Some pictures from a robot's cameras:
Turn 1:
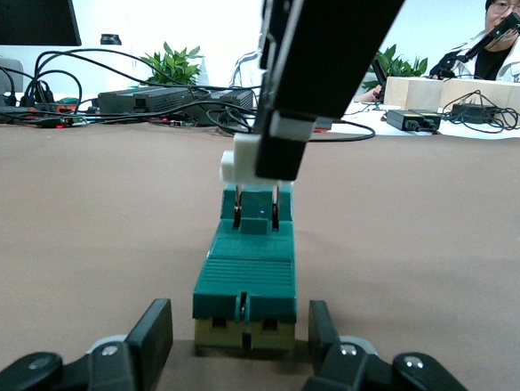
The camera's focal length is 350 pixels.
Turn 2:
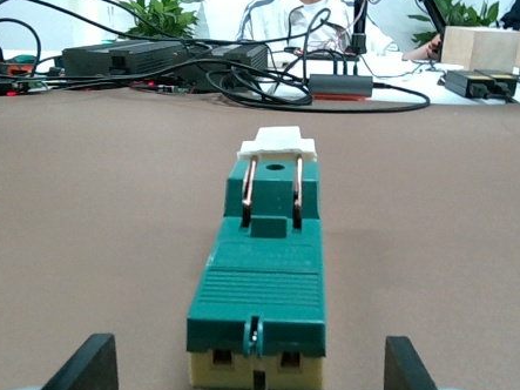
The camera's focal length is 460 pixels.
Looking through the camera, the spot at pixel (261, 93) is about 60.3 cm away.
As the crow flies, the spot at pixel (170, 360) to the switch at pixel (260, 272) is 4.4 cm.
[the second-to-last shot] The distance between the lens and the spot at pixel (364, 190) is 34.4 cm.
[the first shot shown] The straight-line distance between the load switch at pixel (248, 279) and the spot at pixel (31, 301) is 11.9 cm.
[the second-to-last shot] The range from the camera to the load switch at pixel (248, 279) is 14.9 cm.
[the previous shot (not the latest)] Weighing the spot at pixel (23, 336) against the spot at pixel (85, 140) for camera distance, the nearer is the spot at pixel (23, 336).
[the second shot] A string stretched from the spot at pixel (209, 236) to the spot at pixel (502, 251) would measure 15.7 cm.
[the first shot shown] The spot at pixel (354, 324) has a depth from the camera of 16.4 cm.
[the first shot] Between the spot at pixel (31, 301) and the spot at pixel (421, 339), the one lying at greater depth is the spot at pixel (31, 301).
